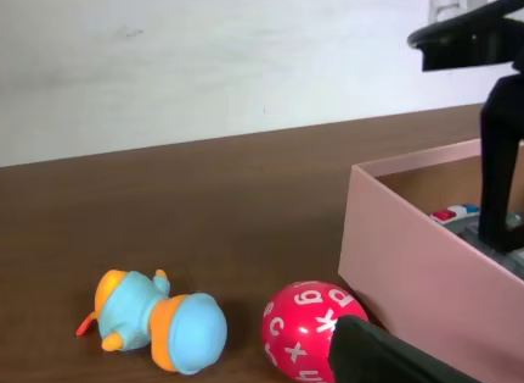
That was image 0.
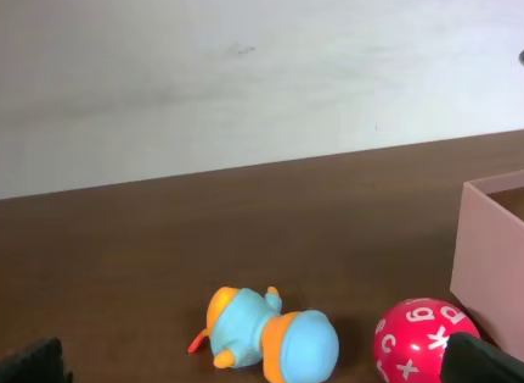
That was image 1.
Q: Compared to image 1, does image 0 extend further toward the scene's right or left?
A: right
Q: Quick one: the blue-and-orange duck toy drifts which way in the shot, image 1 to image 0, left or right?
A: left
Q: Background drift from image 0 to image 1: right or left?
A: right
